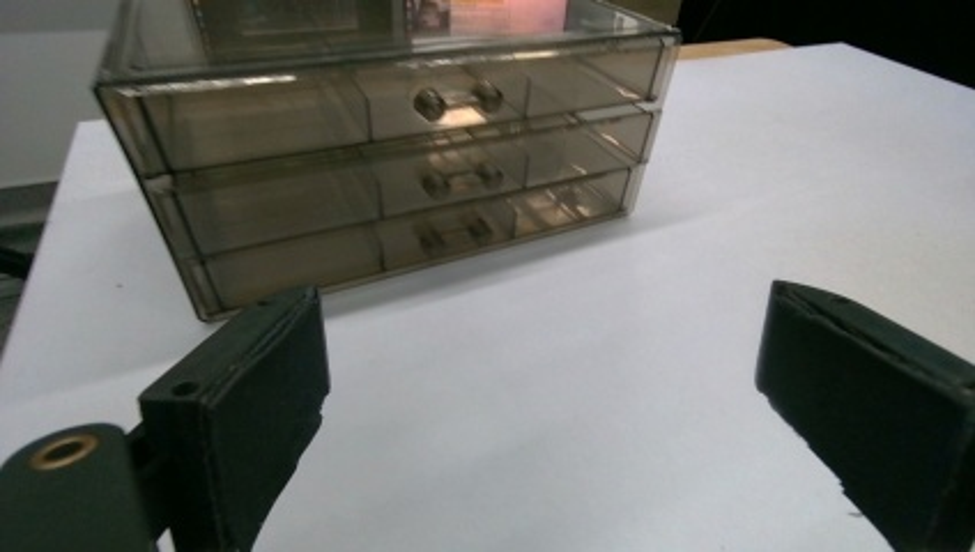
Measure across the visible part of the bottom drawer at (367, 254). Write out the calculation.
Actual span: about 22.8 cm
Edges: (190, 290), (630, 201)
Span in pixels = sqrt((630 - 190)^2 + (290 - 201)^2) = 449 px
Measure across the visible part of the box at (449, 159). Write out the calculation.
Actual span: about 23.3 cm
Edges: (129, 159), (647, 159)
Span in pixels = 647 - 129 = 518 px
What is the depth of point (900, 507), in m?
0.068
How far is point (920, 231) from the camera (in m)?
0.312
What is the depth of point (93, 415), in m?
0.181
